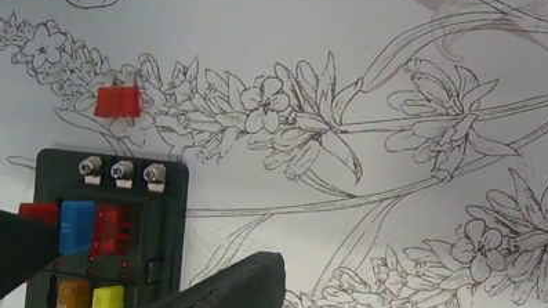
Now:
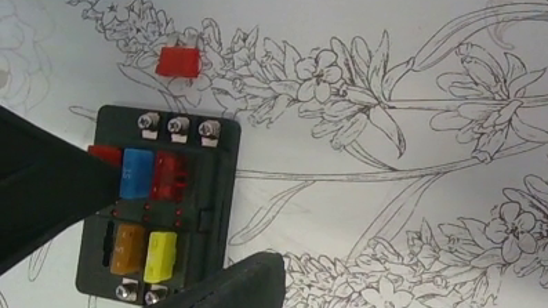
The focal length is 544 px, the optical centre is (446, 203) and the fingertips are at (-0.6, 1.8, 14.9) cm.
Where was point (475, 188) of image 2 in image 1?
[437, 208]
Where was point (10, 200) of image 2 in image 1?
out of view
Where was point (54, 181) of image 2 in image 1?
out of view
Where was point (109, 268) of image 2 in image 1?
out of view
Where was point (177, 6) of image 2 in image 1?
[110, 42]
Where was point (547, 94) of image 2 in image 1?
[502, 105]
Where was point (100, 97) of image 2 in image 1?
[37, 143]
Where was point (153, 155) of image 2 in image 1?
[94, 206]
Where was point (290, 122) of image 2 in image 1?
[240, 155]
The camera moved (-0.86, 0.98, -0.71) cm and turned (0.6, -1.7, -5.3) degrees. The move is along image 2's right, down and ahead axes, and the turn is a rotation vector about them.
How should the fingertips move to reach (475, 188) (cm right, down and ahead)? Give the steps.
In image 1: (437, 208)
Lens distortion: small
Without the rotation = (437, 208) rotated by (-0.6, 1.7, 5.3) degrees = (452, 214)
Shift in y = 214 - 188 = 26 px
Pixels from centre = 214 - 203 = 11 px
Depth = (focal length * move down - pixels from centre * move ahead) / shift = (544 * 0.98 - 11 * (-0.71)) / 26 = (533.12 - (-7.81)) / 26 = 540.93 / 26 = 20.8 cm
Right of the camera = (x - centre x) * depth / focal length = (475 - 446) * 20.8 / 544 = 1.1 cm
Down from the camera = (y - centre y) * depth / focal length = (188 - 203) * 20.8 / 544 = -0.6 cm
Offset = (right, down, depth) - fingertips = (1.1, -0.6, 20.8) - (-0.6, 1.8, 14.9) = (1.7, -2.4, 5.9) cm
Is that point where the fingertips would close? no
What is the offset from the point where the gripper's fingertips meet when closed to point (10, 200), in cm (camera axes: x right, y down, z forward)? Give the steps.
In image 1: out of view, so can't triangulate
Depth by eye ~ 17.1 cm
Right of the camera ~ -13.9 cm
Down from the camera ~ -0.1 cm
Offset = (right, down, depth) - fingertips = (-13.9, -0.1, 17.1) - (-0.6, 1.8, 14.9) = (-13.3, -1.9, 2.2) cm
Is that point where the fingertips would close? no
